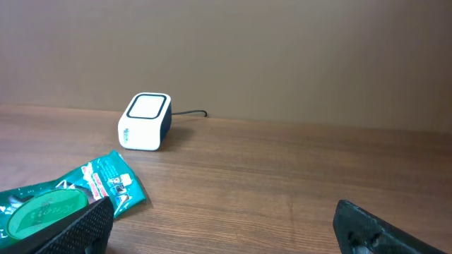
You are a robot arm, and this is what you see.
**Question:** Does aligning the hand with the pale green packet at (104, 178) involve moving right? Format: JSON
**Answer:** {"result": false}

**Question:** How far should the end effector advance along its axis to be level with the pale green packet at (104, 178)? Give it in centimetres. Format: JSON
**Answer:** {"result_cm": 21.8}

